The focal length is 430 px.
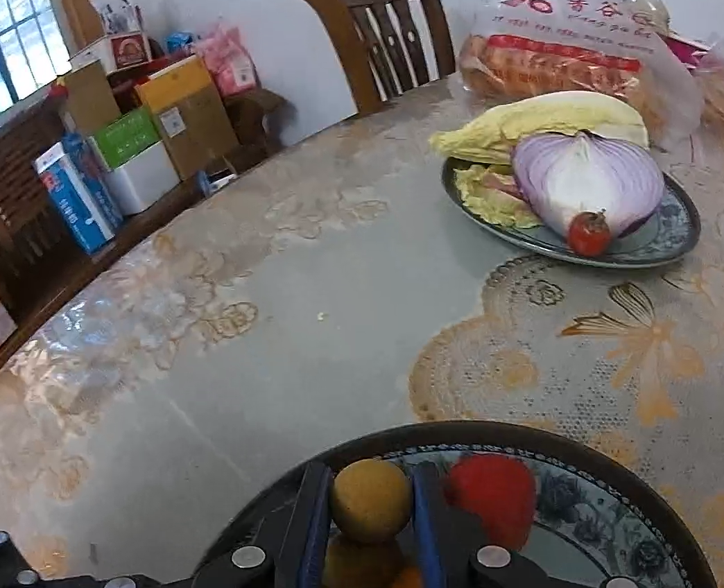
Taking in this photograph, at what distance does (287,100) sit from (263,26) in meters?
0.321

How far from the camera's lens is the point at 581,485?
0.116 metres

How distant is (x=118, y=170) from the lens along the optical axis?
4.150ft

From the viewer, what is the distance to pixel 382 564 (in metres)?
0.099

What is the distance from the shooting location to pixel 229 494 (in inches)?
5.82

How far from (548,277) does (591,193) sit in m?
0.051

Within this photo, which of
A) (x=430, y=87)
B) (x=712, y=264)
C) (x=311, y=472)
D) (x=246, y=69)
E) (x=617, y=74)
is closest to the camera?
(x=311, y=472)

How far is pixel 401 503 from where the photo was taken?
10.0 centimetres

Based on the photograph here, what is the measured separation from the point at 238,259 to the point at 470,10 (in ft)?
3.396

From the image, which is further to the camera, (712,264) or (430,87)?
(430,87)

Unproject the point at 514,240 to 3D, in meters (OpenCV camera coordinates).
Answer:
(0.076, -0.028, 0.204)

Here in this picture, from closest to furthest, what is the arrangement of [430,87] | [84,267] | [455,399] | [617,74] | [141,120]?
[455,399]
[617,74]
[430,87]
[84,267]
[141,120]

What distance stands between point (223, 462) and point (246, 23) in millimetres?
1663

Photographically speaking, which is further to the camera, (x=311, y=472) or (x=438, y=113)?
(x=438, y=113)

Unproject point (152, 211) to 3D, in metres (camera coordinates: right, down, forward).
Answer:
(-0.721, -0.310, 1.347)

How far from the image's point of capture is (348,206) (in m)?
0.289

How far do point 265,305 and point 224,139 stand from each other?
60.87 inches

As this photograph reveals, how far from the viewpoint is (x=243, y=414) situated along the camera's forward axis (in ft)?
0.576

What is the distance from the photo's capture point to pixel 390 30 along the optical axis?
0.703m

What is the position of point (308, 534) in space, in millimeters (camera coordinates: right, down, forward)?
(-12, 51, 80)

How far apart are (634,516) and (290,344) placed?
16.4 cm

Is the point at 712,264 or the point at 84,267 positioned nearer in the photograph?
the point at 712,264

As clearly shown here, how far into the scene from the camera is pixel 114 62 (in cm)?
123.1
